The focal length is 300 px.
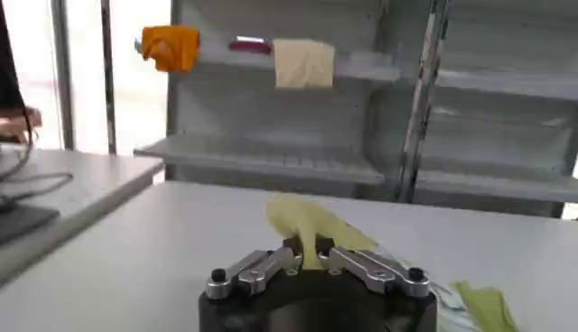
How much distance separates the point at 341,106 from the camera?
1.381m

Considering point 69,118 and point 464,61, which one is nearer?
point 464,61

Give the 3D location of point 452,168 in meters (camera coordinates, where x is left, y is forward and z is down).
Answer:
(-0.716, 1.303, -0.007)

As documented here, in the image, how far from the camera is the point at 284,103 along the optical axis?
4.516 ft

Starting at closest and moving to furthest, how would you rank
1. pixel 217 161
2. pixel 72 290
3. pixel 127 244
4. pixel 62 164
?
1. pixel 72 290
2. pixel 127 244
3. pixel 62 164
4. pixel 217 161

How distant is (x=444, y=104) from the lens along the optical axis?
137.2 centimetres

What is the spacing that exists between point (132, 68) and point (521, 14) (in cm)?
185.6

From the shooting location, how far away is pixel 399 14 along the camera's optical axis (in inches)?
44.36

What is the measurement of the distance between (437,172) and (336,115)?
501 mm

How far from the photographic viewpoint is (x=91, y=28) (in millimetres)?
1550

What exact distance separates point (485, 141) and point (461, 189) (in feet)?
1.649

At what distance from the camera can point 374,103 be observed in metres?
1.286

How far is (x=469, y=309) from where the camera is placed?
11.94 inches

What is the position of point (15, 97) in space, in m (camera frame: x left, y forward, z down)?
(0.649, 0.701, -0.170)

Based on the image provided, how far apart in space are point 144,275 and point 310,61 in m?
0.849

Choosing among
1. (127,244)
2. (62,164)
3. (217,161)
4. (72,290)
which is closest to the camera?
(72,290)

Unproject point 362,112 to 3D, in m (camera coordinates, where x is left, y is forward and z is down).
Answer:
(-0.338, 1.386, -0.267)

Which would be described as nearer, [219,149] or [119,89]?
[219,149]

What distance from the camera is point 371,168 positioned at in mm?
1162

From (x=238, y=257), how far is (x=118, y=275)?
125mm

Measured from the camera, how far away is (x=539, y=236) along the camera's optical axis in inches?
20.09

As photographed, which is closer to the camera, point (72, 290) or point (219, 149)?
point (72, 290)

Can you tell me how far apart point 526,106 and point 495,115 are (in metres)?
0.145
